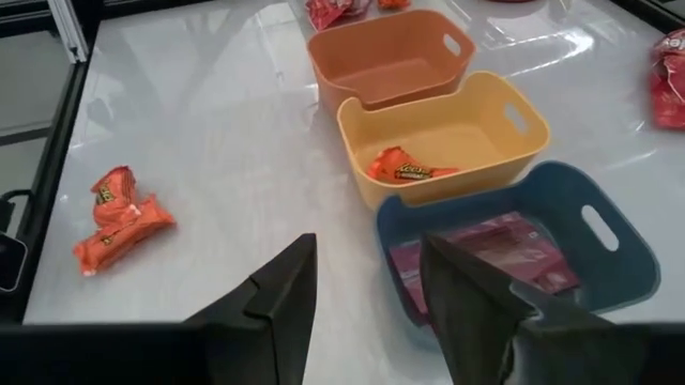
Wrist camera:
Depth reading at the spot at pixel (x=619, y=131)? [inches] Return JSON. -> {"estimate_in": 13.5}
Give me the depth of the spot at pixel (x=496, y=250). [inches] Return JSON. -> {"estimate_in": 10.1}
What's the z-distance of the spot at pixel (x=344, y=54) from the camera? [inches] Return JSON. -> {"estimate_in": 15.2}
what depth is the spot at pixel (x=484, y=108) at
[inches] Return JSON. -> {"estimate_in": 12.8}
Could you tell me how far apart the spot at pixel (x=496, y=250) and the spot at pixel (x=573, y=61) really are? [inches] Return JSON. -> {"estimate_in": 11.8}
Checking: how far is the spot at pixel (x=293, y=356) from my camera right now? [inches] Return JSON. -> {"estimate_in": 2.9}
